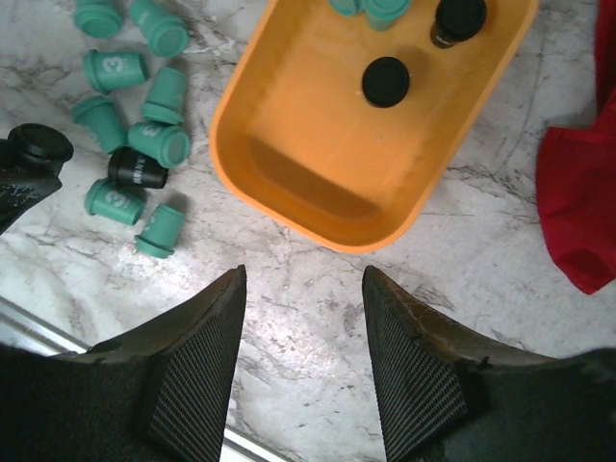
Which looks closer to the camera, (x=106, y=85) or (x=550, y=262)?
(x=106, y=85)

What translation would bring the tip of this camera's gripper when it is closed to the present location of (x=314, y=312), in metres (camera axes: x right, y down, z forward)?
(0.010, 0.056, 0.205)

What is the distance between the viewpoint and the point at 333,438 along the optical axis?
1.213 feet

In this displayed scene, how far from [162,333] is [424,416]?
57 millimetres

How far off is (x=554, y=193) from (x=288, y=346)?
0.875ft

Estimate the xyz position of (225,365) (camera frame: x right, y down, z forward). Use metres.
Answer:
(-0.025, 0.039, 0.110)

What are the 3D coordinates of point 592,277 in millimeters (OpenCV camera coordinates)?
(242, 38, 321)

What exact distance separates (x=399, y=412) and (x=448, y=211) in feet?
0.890

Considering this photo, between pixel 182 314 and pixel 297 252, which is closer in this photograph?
pixel 182 314

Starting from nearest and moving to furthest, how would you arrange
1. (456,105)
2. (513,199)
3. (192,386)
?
(192,386), (456,105), (513,199)

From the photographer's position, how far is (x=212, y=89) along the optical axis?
333 millimetres

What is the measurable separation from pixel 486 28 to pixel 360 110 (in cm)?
11.7

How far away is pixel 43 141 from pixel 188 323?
0.757ft

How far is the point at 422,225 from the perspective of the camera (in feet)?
1.107

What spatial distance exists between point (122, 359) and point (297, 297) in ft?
0.969

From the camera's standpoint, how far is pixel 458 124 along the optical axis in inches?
10.63

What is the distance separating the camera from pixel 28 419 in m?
0.038

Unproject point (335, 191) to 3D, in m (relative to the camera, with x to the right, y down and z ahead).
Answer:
(0.022, -0.037, 0.335)

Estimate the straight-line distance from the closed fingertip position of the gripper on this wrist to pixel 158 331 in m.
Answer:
0.071

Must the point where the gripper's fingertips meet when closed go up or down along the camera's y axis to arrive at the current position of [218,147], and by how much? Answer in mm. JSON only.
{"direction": "up", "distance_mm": 81}

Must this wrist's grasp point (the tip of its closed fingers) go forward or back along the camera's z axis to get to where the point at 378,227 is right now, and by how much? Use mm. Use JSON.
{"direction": "forward", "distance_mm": 158}

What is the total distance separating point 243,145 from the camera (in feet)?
1.071

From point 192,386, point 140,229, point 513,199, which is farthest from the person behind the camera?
point 140,229

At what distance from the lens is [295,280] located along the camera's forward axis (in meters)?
0.351

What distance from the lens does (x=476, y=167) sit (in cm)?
32.8

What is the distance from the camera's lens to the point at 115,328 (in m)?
0.369

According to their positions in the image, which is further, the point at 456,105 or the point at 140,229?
the point at 140,229
